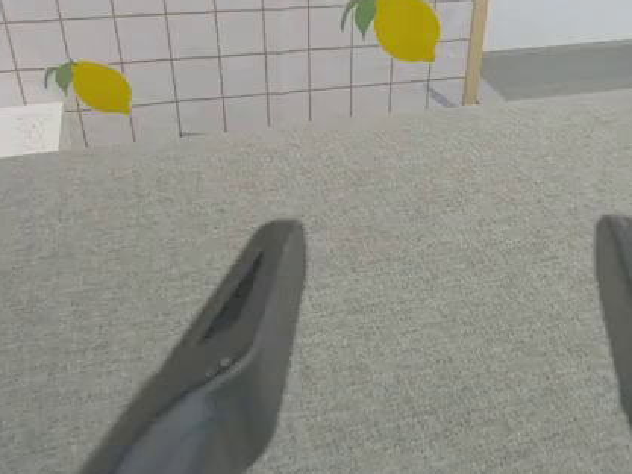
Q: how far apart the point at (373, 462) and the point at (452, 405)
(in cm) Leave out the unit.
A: 2.8
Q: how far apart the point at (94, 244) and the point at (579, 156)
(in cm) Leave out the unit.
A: 19.1
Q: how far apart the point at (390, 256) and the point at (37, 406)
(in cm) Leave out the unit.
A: 11.1
